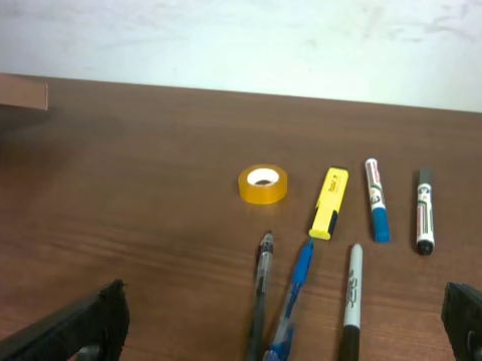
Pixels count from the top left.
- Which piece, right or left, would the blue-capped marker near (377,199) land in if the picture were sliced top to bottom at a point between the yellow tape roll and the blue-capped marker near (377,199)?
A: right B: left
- A
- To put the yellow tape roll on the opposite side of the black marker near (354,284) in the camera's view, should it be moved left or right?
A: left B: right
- B
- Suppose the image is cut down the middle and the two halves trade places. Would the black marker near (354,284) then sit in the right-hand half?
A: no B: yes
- A
